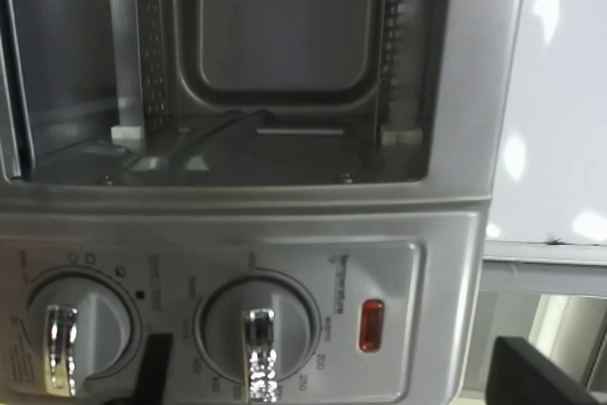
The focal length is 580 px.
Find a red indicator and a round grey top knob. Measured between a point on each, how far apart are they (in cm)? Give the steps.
Red indicator: at (372, 316), depth ≈ 19.1 cm
Round grey top knob: at (76, 314), depth ≈ 18.1 cm
Gap across the image ≈ 9.4 cm
Depth gap = 19.1 - 18.1 = 1.0 cm
Total distance = √(gap across the image² + depth gap²) = √(9.4² + 1.0²) = 9.5 cm
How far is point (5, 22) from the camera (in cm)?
18.9
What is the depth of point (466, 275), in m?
0.190
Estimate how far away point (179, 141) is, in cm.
25.3
